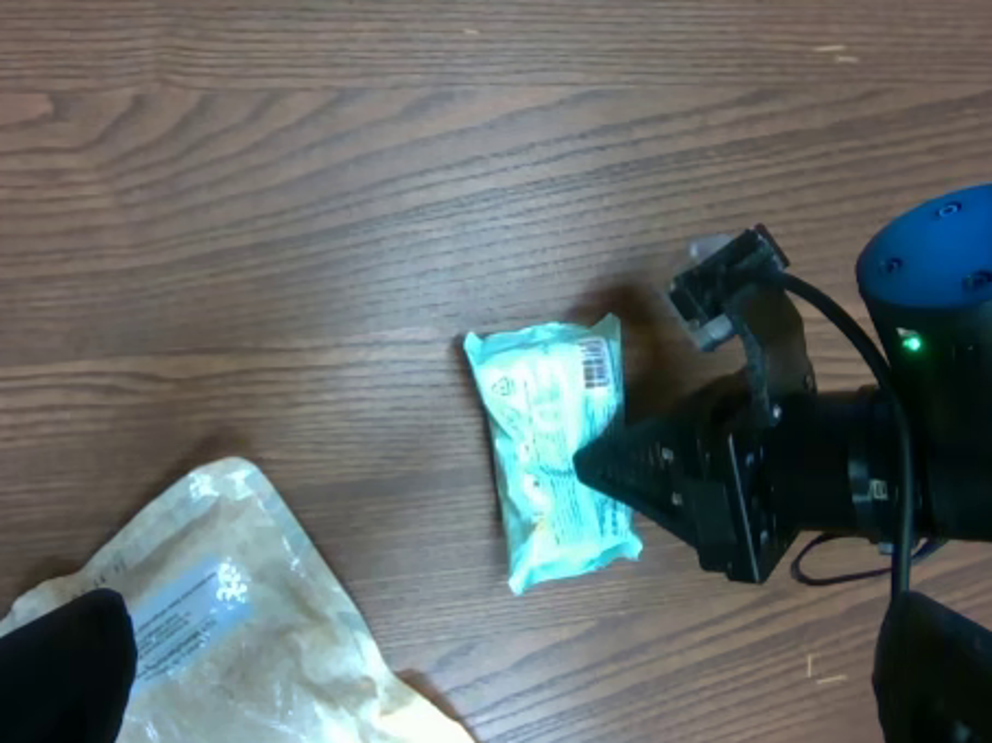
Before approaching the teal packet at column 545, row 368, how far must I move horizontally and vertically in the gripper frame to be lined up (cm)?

2.5cm right and 7.6cm down

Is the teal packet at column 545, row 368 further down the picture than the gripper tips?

no

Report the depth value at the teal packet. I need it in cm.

34.9cm

